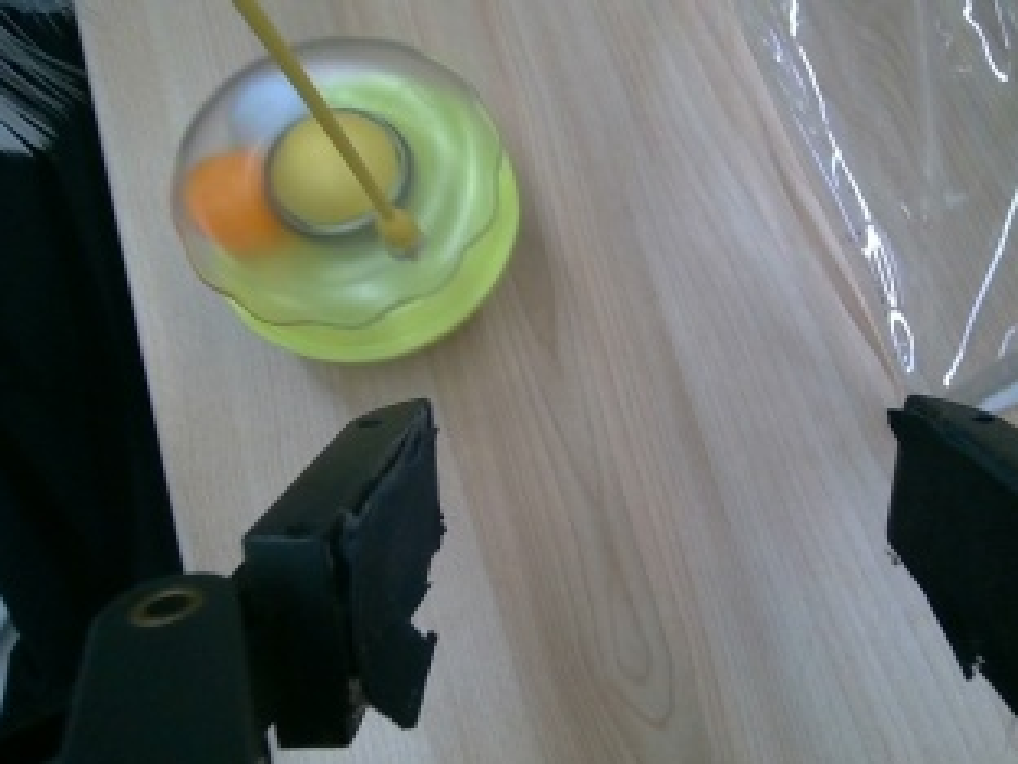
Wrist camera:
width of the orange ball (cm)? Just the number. 1.9
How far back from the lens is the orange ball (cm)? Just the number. 17.6
